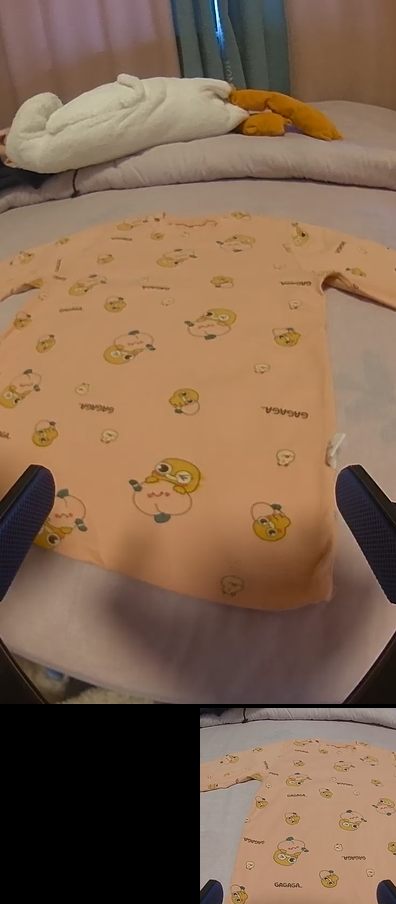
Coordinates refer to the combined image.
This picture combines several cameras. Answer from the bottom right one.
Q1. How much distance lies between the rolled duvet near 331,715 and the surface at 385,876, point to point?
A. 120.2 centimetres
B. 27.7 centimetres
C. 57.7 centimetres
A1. C

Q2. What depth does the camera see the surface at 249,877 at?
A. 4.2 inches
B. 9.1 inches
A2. B

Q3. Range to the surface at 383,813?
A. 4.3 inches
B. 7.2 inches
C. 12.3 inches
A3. C

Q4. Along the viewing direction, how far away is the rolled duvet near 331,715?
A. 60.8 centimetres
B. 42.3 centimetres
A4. A

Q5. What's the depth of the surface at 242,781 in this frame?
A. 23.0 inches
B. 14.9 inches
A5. B

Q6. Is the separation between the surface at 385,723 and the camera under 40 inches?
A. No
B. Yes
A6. B

